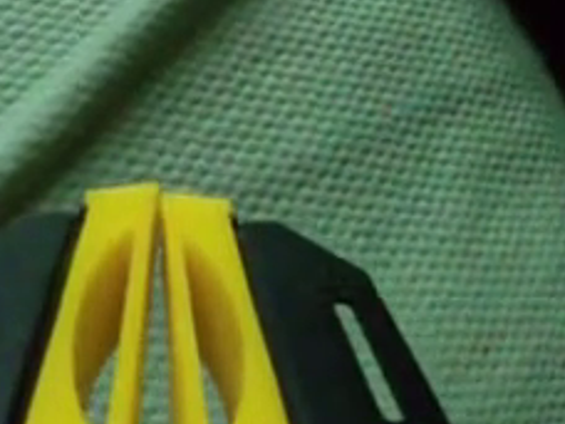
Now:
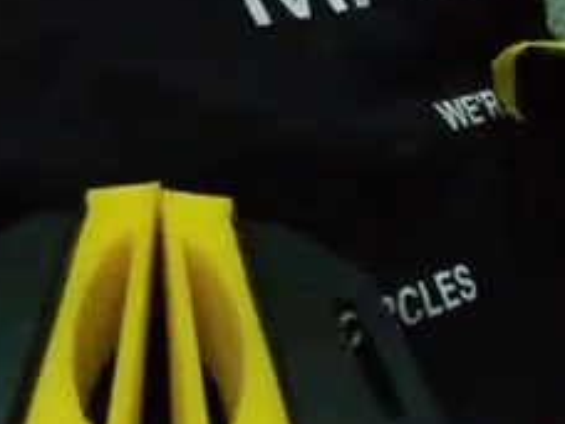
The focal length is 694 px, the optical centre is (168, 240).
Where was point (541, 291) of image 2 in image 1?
hidden
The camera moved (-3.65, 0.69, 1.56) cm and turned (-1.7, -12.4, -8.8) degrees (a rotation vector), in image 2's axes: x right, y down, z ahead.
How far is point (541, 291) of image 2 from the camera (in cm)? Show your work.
Same point in image 1: hidden, so can't triangulate
Depth ≈ 19.2 cm
